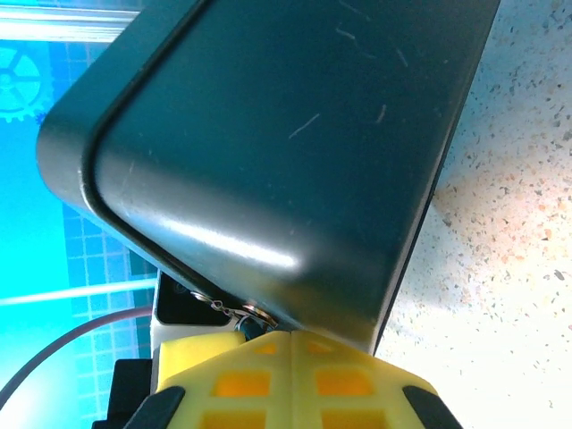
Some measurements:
1. how far between the point at (473, 403) and the point at (504, 379)
Report lengths in centimetres. Roughly is fine.
4 centimetres.
2. Please report the distance between the lens and the point at (473, 403).
a) 45 centimetres
b) 21 centimetres
b) 21 centimetres
3. Looking at this photo, what's the depth of the point at (172, 139)?
a) 10 centimetres
b) 15 centimetres
c) 7 centimetres
c) 7 centimetres
4. Is the gap between the camera and the point at (436, 385) smaller than 40 centimetres?
a) Yes
b) No
a) Yes
5. I need the actual distance from the point at (203, 63) to the point at (436, 385), not the on-screen one.
a) 36 centimetres
b) 74 centimetres
c) 52 centimetres
d) 25 centimetres
d) 25 centimetres
6. Depth-wise, which is further back, the point at (203, 63) or the point at (504, 379)?
a) the point at (203, 63)
b) the point at (504, 379)
b) the point at (504, 379)
